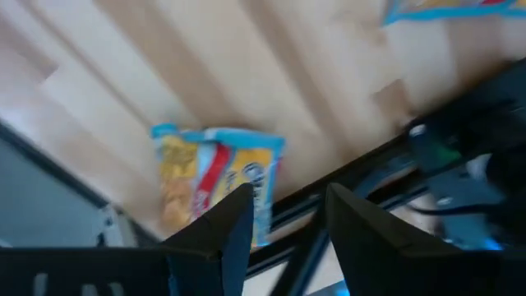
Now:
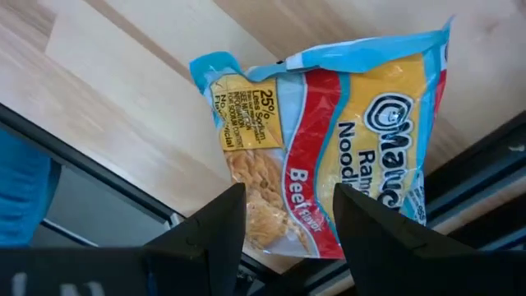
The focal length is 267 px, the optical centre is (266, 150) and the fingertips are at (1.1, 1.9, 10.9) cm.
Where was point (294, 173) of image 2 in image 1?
[200, 193]
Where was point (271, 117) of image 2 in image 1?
[192, 162]
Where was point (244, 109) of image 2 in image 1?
[178, 156]
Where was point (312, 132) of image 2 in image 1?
[213, 173]
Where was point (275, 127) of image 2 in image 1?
[194, 167]
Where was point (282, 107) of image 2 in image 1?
[199, 158]
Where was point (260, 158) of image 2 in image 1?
[182, 182]
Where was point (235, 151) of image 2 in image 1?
[168, 176]
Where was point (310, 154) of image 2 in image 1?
[210, 185]
